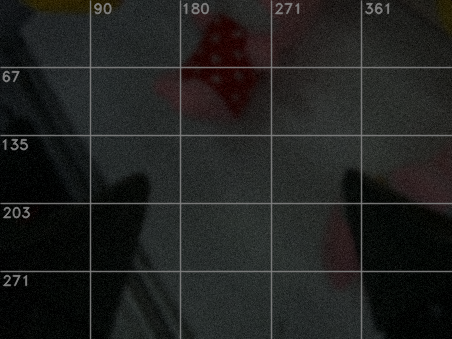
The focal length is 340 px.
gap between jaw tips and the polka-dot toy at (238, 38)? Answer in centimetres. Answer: About 18.1 cm.
